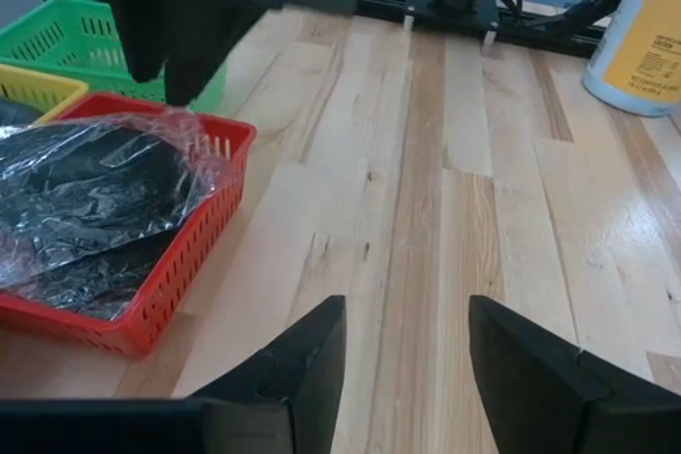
sideways move to the green bin @ [60, 41] = Left: 0.28 m
tool tip to the green bin @ [60, 41] along axis = 0.30 m
